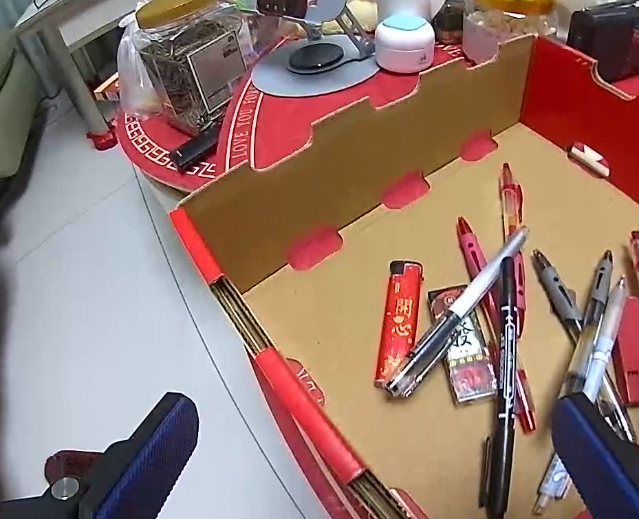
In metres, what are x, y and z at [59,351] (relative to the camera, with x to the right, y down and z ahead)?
(-0.599, 0.198, 0.815)

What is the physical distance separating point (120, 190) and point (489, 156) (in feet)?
3.521

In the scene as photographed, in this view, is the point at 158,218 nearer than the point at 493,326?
No

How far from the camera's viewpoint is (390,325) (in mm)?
225

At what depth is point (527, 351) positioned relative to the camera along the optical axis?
0.210 metres

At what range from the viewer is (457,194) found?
0.942ft

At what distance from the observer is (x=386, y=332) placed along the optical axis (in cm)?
22.4

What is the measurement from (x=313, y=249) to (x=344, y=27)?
0.298m

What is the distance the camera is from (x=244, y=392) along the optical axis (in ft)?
2.332

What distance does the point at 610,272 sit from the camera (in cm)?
21.5

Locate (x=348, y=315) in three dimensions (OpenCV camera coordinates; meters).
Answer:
(0.017, 0.033, 0.246)

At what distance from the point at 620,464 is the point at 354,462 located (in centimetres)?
7.6

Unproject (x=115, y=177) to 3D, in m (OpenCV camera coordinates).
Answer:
(-0.614, -0.245, 1.147)

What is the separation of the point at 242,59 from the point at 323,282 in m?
0.367

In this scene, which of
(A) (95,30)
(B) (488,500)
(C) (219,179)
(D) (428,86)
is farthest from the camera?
(A) (95,30)

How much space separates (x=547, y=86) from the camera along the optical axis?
0.278 m

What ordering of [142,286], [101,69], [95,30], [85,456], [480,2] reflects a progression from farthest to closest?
[101,69] > [95,30] > [142,286] > [85,456] > [480,2]

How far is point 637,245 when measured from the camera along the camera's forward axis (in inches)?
8.55

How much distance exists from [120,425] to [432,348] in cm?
71.3

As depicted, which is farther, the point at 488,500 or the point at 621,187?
the point at 621,187

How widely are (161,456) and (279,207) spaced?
171 millimetres

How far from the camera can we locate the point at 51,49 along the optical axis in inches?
36.93

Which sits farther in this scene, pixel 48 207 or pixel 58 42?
pixel 48 207
